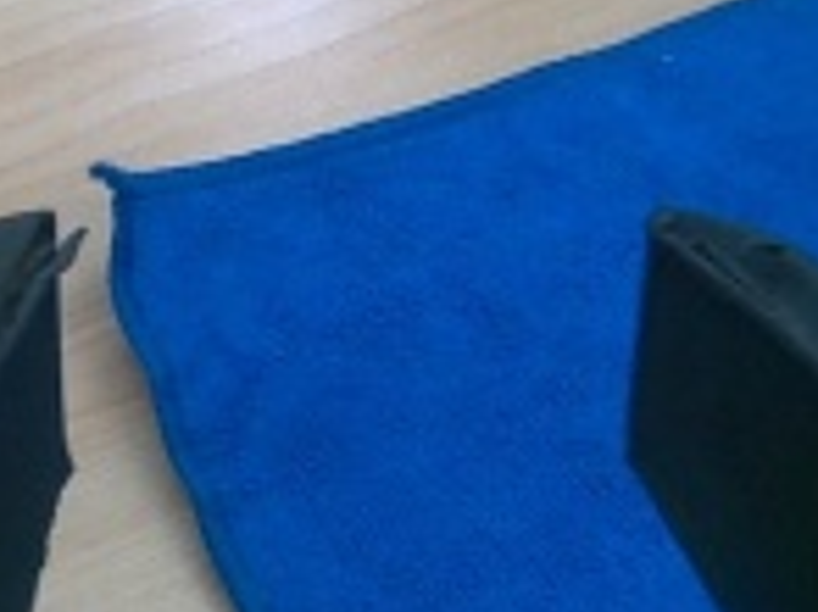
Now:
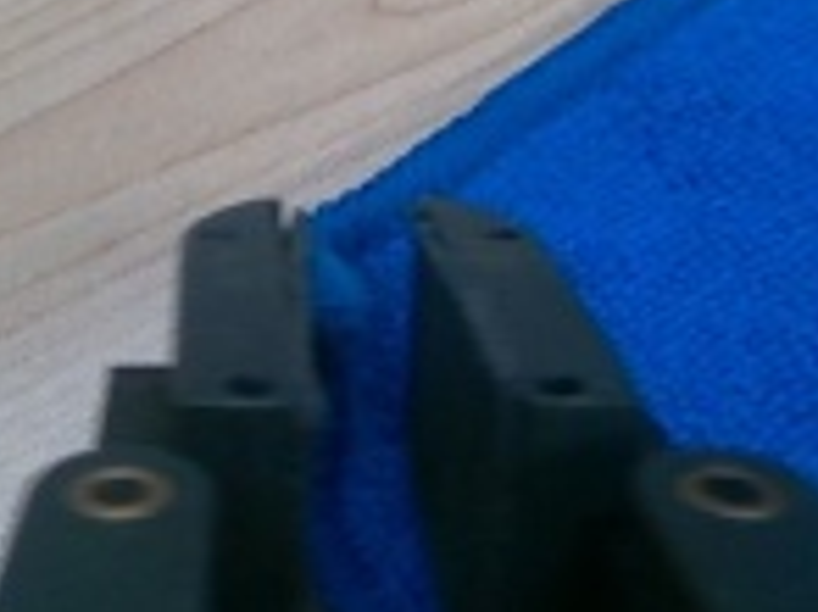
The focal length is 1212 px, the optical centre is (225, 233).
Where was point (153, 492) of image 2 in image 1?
on the gripper
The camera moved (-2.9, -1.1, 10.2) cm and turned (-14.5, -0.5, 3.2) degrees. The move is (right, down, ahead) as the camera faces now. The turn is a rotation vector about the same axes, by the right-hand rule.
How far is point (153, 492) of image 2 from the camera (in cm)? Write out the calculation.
Match in image 1: it moves with the camera, so can't triangulate
Depth ≈ 7.0 cm
